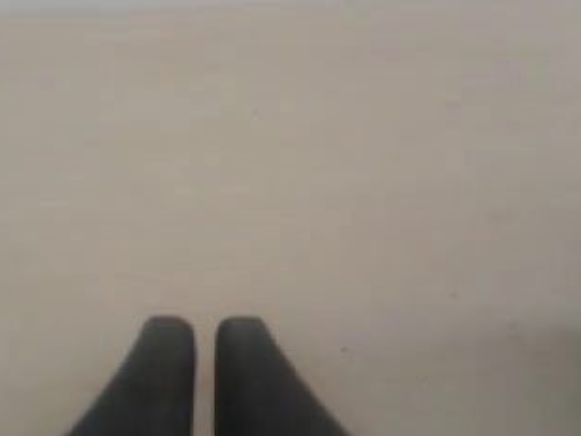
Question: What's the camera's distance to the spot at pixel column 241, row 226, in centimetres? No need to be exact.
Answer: 45

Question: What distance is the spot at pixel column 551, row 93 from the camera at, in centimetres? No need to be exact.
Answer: 59

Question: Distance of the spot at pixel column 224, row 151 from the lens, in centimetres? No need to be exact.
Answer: 51

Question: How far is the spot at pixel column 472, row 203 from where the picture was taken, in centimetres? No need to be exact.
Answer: 48

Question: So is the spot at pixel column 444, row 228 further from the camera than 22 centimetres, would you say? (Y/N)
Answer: Y

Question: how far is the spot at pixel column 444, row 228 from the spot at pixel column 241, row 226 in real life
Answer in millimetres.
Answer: 99

